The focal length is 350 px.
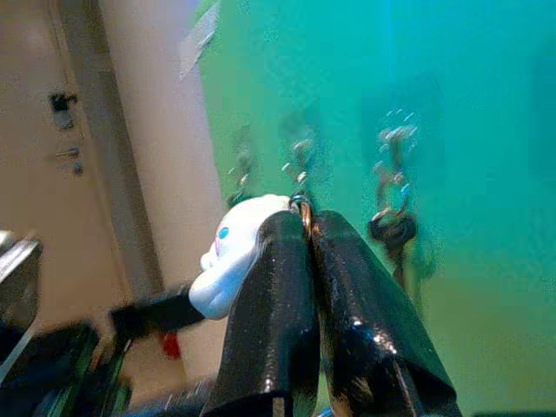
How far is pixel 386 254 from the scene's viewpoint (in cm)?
16.9

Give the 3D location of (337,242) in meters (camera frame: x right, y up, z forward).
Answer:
(0.013, -0.008, 0.076)

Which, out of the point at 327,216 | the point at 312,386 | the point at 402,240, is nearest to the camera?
the point at 312,386

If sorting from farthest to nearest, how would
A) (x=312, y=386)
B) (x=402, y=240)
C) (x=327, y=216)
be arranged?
(x=402, y=240) > (x=327, y=216) > (x=312, y=386)

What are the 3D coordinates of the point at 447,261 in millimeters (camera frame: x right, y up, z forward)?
(71, -24, 146)

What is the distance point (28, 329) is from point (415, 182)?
0.157 m

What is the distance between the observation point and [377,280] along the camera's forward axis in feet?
0.214

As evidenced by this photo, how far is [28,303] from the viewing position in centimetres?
12.4

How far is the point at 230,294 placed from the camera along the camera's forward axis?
0.323 feet

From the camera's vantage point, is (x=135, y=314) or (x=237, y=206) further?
(x=135, y=314)

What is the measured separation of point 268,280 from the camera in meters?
0.065

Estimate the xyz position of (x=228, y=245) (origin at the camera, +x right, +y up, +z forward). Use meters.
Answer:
(-0.015, -0.012, 0.105)

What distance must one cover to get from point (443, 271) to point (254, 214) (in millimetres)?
89

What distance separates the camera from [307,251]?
3.08 inches

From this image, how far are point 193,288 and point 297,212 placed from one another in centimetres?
3.9

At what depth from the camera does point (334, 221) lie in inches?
3.52

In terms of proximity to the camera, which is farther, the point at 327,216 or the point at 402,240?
the point at 402,240

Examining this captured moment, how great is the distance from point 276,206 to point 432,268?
0.081 metres

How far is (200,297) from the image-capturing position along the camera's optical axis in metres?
0.100

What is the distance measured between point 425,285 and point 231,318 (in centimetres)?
12.1

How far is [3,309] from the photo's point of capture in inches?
4.54

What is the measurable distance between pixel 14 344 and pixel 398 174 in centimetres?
16.1

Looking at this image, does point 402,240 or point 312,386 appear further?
point 402,240
